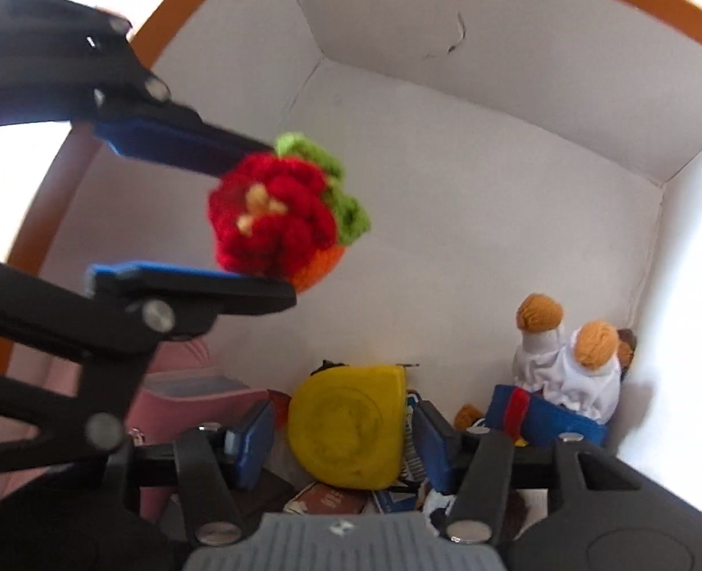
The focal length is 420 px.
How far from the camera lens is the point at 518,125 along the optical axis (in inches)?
7.49

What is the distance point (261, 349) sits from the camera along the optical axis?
0.194 metres

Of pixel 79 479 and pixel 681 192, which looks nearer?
pixel 79 479

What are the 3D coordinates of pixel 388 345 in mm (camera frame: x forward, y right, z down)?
(183, 16, 26)

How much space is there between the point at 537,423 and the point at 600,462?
0.053 meters

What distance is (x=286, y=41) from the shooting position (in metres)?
0.186

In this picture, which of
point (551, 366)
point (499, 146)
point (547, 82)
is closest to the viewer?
point (551, 366)

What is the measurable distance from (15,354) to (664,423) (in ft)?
0.734

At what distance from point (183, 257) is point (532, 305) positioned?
0.150 metres

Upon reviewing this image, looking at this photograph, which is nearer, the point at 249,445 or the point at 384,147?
the point at 249,445

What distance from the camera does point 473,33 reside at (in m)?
0.150

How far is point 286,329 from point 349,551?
14.9 cm

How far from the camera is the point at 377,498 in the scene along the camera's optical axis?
0.155 metres

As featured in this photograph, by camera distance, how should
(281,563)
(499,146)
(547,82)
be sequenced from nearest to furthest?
(281,563)
(547,82)
(499,146)

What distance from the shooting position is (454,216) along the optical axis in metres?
0.189

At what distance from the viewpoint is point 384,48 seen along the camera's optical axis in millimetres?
189

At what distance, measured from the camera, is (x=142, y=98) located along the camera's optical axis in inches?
3.69

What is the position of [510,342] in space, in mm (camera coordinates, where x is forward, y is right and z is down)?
(173, 69, 24)

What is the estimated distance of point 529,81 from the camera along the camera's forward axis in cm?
16.2

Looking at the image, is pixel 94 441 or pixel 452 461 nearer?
pixel 94 441

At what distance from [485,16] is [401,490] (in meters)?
0.191

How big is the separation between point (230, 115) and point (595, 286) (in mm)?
180

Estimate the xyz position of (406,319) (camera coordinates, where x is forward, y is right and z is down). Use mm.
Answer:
(184, 24, 15)
